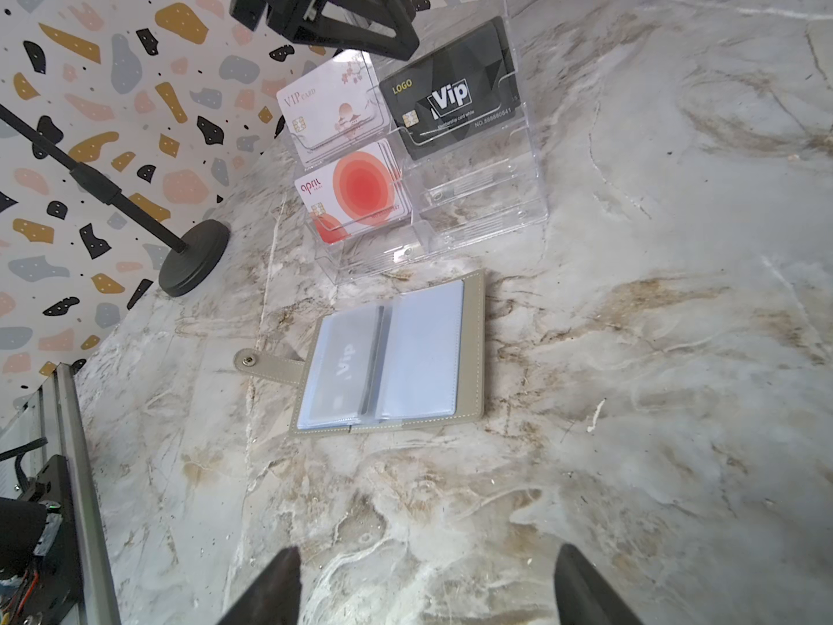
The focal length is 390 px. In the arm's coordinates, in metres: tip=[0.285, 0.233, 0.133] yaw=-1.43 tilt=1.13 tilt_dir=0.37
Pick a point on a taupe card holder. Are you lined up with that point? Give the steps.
Taupe card holder: pixel (255, 363)
Where the gripper would land if lowered straight down: (538, 605)
Error right in the image ≈ -0.214 m
Error up in the image ≈ 0.169 m
Image right, in the arm's axes = (cos(yaw), sin(yaw)) = (cos(-1.43), sin(-1.43)) = (0.140, -0.990)
Image up, in the arm's axes = (-sin(yaw), cos(yaw)) = (0.990, 0.140)
Move = error right * image right + error up * image up = -0.214 * (0.140, -0.990) + 0.169 * (0.990, 0.140) = (0.137, 0.236) m
Goal = tip + move = (0.285, 0.233) + (0.137, 0.236) = (0.422, 0.469) m
Length of the move = sqrt(0.137^2 + 0.236^2) = 0.273 m
Lined up (within 0.02 m)? 0.273 >= 0.02, so no
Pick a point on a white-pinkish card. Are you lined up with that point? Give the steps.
White-pinkish card: pixel (352, 194)
Where the gripper would land if lowered straight down: (538, 605)
Error right in the image ≈ -0.099 m
Error up in the image ≈ 0.269 m
Image right, in the arm's axes = (cos(yaw), sin(yaw)) = (cos(-1.43), sin(-1.43)) = (0.140, -0.990)
Image up, in the arm's axes = (-sin(yaw), cos(yaw)) = (0.990, 0.140)
Move = error right * image right + error up * image up = -0.099 * (0.140, -0.990) + 0.269 * (0.990, 0.140) = (0.252, 0.136) m
Goal = tip + move = (0.285, 0.233) + (0.252, 0.136) = (0.537, 0.369) m
Length of the move = sqrt(0.252^2 + 0.136^2) = 0.286 m
Lined up (within 0.02 m)? 0.286 >= 0.02, so no
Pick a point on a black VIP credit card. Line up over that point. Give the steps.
Black VIP credit card: pixel (453, 95)
Where the gripper would land if lowered straight down: (538, 605)
Error right in the image ≈ 0.003 m
Error up in the image ≈ 0.278 m
Image right, in the arm's axes = (cos(yaw), sin(yaw)) = (cos(-1.43), sin(-1.43)) = (0.140, -0.990)
Image up, in the arm's axes = (-sin(yaw), cos(yaw)) = (0.990, 0.140)
Move = error right * image right + error up * image up = 0.003 * (0.140, -0.990) + 0.278 * (0.990, 0.140) = (0.276, 0.036) m
Goal = tip + move = (0.285, 0.233) + (0.276, 0.036) = (0.561, 0.269) m
Length of the move = sqrt(0.276^2 + 0.036^2) = 0.278 m
Lined up to begin with (within 0.02 m)? 0.278 >= 0.02, so no
